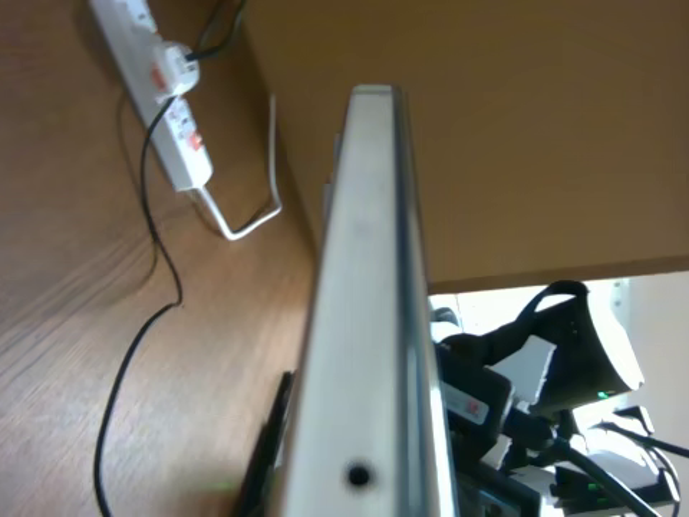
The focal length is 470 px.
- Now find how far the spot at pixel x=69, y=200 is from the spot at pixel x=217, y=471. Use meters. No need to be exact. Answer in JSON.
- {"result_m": 0.32}
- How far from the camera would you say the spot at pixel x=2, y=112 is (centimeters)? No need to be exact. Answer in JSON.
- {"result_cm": 35}
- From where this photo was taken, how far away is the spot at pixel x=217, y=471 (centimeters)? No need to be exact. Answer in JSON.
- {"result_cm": 52}
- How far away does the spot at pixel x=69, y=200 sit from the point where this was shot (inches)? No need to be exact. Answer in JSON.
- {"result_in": 16}
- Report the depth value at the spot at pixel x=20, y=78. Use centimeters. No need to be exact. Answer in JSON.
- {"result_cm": 37}
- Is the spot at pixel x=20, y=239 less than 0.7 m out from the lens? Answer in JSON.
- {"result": true}
